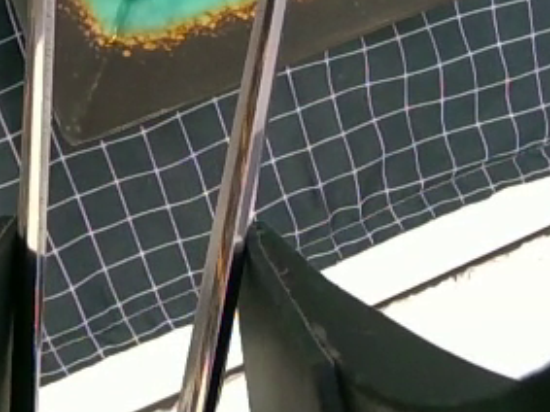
Q: How much deeper does the spot at pixel column 521, row 195 sit in the image than the spot at pixel column 238, row 220, in cm?
A: 24.0
Q: I want to know how far the spot at pixel column 76, row 333 is from the spot at pixel column 238, row 220. Measure in cm.
A: 18.9
Q: the depth at the spot at pixel column 76, row 333, in cm?
A: 30.9
Q: Looking at this photo, is the spot at pixel column 387, row 82 farther from the camera than the spot at pixel column 205, row 0? (yes/no)
A: Yes
Q: Camera-to-spot at pixel column 378, row 98 range, in cm?
A: 33.1
Q: How far away does the spot at pixel column 321, row 280 sit from the point where this was shot, in cm?
A: 11.1
Q: How far does the spot at pixel column 321, row 280 sit from the spot at pixel column 387, row 82, in cm?
A: 23.1
Q: What's the distance between the spot at pixel column 205, row 0 and the spot at pixel column 521, row 195, in cm?
A: 19.1
